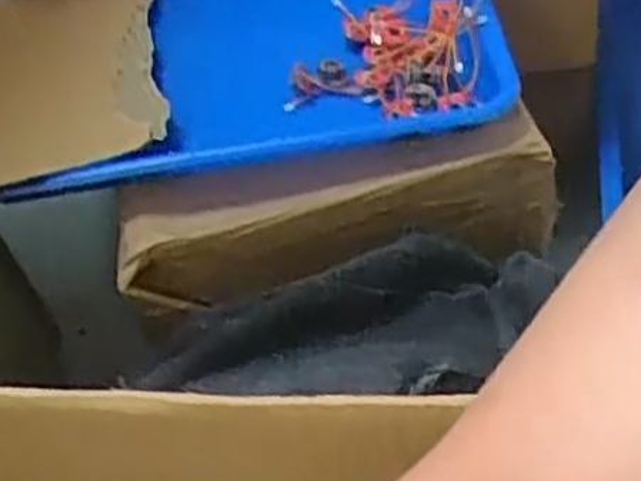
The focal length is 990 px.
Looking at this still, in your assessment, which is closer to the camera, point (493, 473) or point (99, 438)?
point (493, 473)

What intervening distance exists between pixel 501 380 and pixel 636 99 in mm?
729

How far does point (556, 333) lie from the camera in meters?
0.252

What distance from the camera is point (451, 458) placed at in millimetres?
277

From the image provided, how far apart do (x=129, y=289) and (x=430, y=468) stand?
0.327 metres

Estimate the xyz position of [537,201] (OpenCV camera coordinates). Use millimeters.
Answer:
(133, -24, 599)

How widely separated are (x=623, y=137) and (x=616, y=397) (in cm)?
78.0

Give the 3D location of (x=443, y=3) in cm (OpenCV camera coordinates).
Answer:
(7.8, -15.0, 63.4)

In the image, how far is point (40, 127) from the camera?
76.1cm

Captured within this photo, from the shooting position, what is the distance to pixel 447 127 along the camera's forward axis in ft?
1.868

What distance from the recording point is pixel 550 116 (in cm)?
91.1

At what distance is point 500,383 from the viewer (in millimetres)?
272

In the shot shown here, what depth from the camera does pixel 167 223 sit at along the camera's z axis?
0.573 metres

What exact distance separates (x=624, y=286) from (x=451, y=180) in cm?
33.8

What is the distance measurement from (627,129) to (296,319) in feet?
1.928

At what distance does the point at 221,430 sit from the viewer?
1.133 ft

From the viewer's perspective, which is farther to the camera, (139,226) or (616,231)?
(139,226)

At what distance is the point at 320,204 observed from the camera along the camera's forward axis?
1.859 ft

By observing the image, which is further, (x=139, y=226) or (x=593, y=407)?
(x=139, y=226)

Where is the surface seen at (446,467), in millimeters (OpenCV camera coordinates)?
(36, 65, 277)

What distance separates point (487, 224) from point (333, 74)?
0.131 meters

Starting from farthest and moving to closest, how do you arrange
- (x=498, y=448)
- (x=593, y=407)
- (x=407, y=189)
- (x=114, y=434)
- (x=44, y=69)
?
(x=44, y=69) → (x=407, y=189) → (x=114, y=434) → (x=498, y=448) → (x=593, y=407)

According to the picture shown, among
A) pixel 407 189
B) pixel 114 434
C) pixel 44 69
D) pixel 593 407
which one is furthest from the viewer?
pixel 44 69
